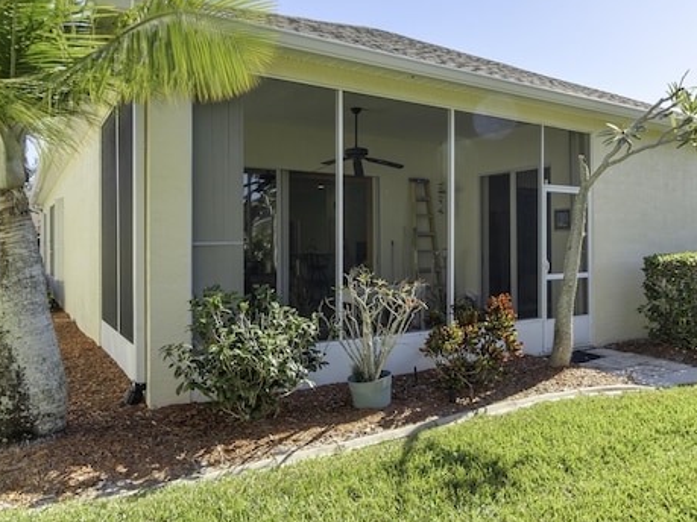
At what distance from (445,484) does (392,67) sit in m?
3.97

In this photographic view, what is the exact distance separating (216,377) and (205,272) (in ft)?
4.09

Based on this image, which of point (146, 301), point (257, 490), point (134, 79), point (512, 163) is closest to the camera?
point (257, 490)

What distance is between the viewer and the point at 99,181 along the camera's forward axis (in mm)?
7137

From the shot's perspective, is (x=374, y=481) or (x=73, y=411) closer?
(x=374, y=481)

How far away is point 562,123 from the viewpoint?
6.93 meters

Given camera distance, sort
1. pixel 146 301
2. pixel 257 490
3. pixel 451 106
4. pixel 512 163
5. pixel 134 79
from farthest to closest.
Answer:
pixel 512 163 → pixel 451 106 → pixel 146 301 → pixel 134 79 → pixel 257 490

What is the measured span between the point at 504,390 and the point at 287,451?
2.47 meters

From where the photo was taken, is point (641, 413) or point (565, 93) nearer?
point (641, 413)

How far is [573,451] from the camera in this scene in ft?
11.5

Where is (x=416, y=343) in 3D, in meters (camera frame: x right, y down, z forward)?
(0.81, 0.97, 6.04)

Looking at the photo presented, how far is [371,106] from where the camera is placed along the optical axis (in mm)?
7152

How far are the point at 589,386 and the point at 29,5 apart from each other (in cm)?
585

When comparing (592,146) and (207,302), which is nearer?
(207,302)

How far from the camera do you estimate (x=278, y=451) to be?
3826mm

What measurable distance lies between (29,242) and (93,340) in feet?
15.4

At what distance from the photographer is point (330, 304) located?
6149mm

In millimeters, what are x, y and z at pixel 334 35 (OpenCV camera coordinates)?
(-159, -2808, 6472)

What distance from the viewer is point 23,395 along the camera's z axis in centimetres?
384

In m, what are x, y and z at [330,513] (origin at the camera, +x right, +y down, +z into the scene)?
(-0.09, 1.36, 2.81)

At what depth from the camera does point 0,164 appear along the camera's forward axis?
12.6 feet

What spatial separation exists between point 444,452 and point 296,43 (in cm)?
365

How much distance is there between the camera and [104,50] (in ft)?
11.9
